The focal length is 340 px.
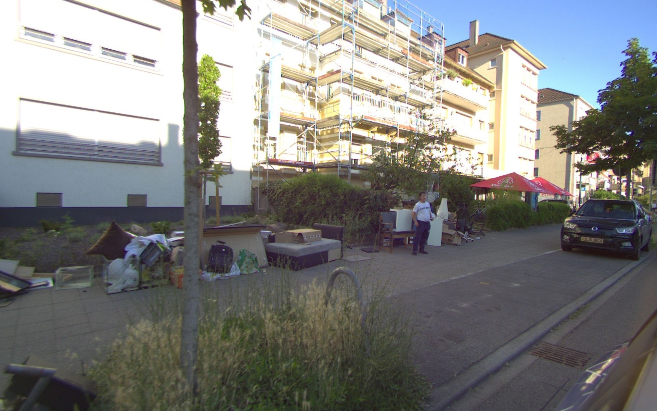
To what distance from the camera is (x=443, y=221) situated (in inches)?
397

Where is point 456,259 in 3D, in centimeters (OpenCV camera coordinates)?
(307, 130, 787)

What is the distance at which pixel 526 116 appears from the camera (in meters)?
32.0

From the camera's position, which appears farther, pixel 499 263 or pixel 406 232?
pixel 406 232

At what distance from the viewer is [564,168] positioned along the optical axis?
48.5m

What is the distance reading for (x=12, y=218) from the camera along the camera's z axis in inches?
358

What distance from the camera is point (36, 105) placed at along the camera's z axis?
9311mm

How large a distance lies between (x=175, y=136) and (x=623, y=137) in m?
16.0

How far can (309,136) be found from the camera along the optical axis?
694 inches

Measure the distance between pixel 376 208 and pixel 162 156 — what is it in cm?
739

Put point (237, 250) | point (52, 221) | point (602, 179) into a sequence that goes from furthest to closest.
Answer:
point (602, 179)
point (52, 221)
point (237, 250)

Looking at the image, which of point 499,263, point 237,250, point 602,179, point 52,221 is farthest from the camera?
point 602,179

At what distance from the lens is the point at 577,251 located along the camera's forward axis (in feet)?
32.0

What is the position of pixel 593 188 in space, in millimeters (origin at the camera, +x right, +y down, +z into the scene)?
(37908, -1810, 47785)

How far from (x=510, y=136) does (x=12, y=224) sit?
108ft

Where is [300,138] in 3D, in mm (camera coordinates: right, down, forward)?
(-1226, -3166, 17835)

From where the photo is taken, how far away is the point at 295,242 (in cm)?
680

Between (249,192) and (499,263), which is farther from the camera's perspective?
(249,192)

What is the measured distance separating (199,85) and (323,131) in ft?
51.7

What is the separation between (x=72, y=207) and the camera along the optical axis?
9.91m

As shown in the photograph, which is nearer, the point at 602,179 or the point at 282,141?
the point at 282,141

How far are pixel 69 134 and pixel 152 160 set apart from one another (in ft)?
7.58

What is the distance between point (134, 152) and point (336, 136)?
9.15 metres
